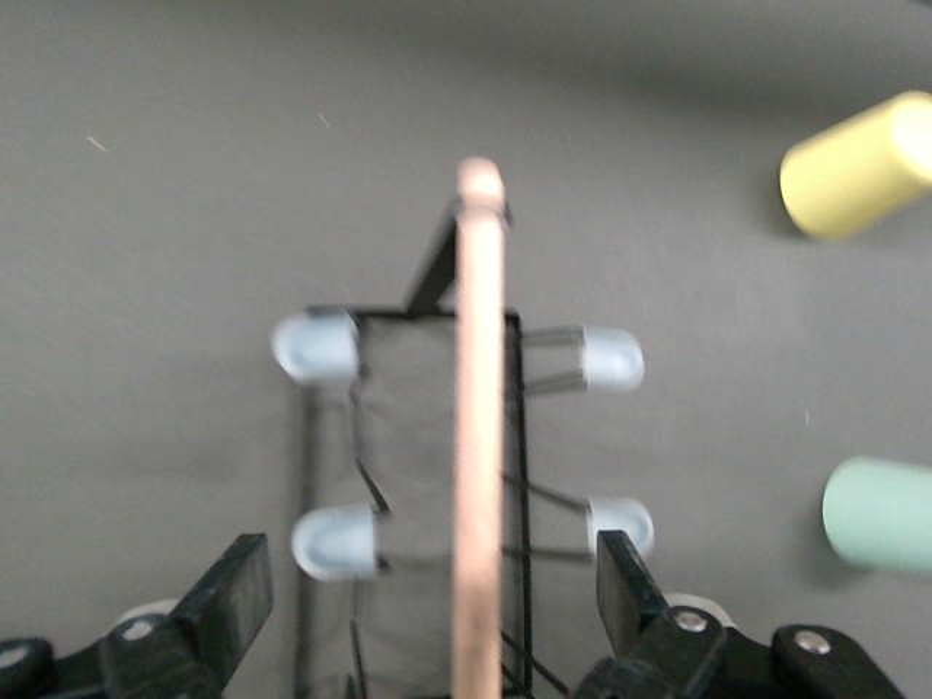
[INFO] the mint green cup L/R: right
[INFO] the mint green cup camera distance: 36.4 cm
